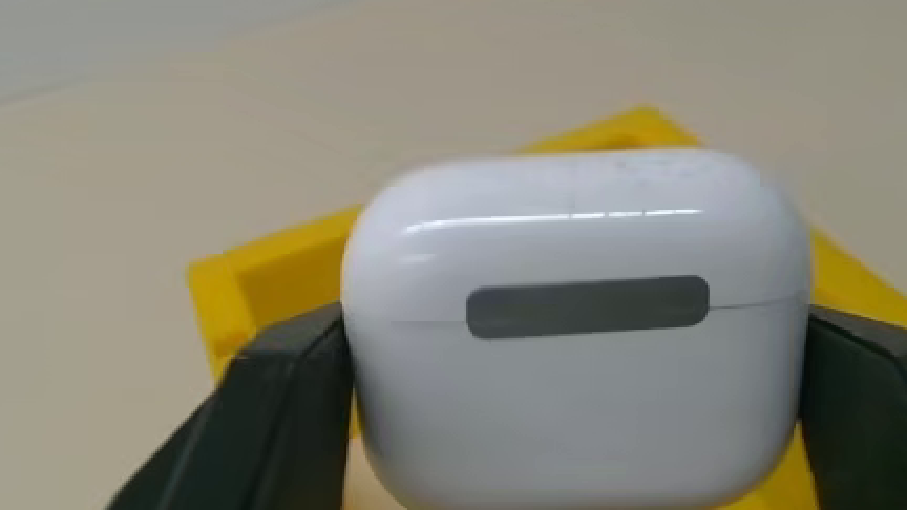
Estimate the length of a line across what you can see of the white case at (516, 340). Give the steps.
Actual size ≈ 4.9 cm
Edge pixels: (351, 350), (804, 325)
Size in the image = √((804 - 351)² + (350 - 325)²) = 454 px
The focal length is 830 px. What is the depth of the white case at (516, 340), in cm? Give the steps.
Distance from the camera = focal length × actual size / size in the image = 830 × 4.9 / 454 = 9.0 cm
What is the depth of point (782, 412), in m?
0.091
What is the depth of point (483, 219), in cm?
8.7
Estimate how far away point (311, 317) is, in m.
0.096
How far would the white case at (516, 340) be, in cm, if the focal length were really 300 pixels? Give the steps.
Distance from the camera = focal length × actual size / size in the image = 300 × 4.9 / 454 = 3.2 cm
